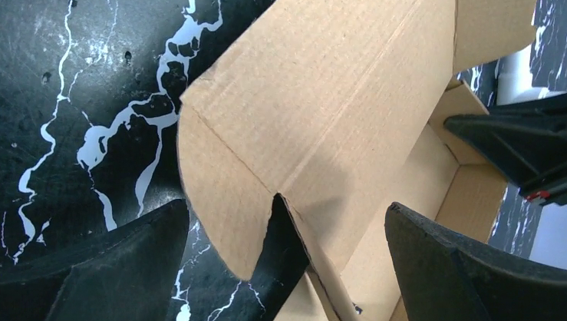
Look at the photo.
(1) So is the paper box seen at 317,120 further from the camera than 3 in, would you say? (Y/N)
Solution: Y
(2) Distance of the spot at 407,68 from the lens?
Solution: 7.7 in
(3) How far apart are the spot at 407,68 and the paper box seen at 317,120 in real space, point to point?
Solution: 3.2 in
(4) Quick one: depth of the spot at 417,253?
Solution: 4.3 in
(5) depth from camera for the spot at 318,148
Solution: 6.3 in
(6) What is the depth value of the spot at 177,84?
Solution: 6.8 in
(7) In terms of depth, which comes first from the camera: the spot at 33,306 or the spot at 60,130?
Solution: the spot at 33,306
